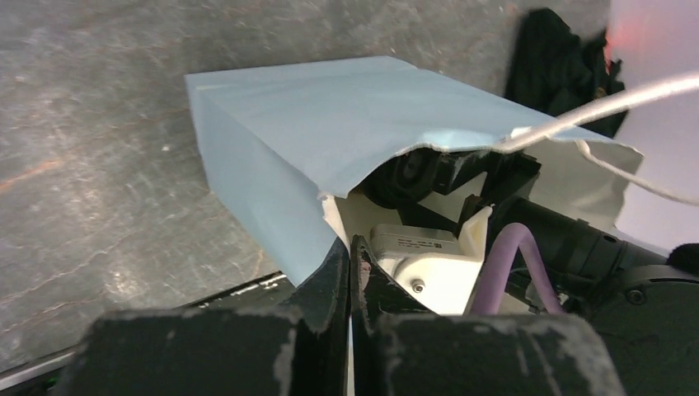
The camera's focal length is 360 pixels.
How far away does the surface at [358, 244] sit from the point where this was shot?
5.1 inches.
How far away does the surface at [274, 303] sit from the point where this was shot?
16.5 inches.
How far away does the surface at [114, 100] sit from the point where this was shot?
11.7 inches.
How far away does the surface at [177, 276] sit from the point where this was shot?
14.1 inches.
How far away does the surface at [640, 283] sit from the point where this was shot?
6.6 inches.
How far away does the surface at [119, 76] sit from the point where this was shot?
11.6 inches.
